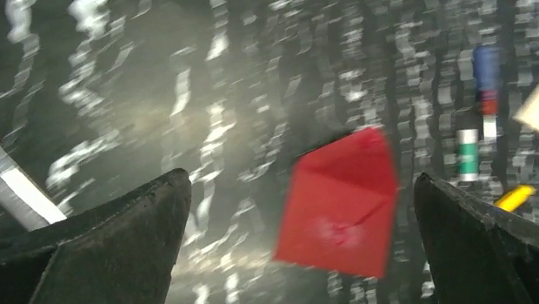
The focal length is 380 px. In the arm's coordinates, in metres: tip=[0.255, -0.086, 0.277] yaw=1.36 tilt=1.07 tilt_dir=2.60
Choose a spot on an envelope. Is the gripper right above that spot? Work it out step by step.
Envelope: pixel (342, 191)
Spot straight below the gripper: (167, 173)
Offset right in the image ≈ 0.215 m
Offset up in the image ≈ -0.022 m
Image right, in the arm's axes = (cos(yaw), sin(yaw)) = (cos(1.36), sin(1.36)) = (0.209, 0.978)
Image up, in the arm's axes = (-sin(yaw), cos(yaw)) = (-0.978, 0.209)
Move = offset right × image right + offset up × image up = 0.215 × (0.209, 0.978) + (-0.022) × (-0.978, 0.209) = (0.066, 0.206) m
Target = tip + move = (0.255, -0.086) + (0.066, 0.206) = (0.321, 0.120) m
Distance to move = √(0.066² + 0.206²) = 0.216 m
Lined up (within 0.02 m)? 0.216 ≥ 0.02, so no
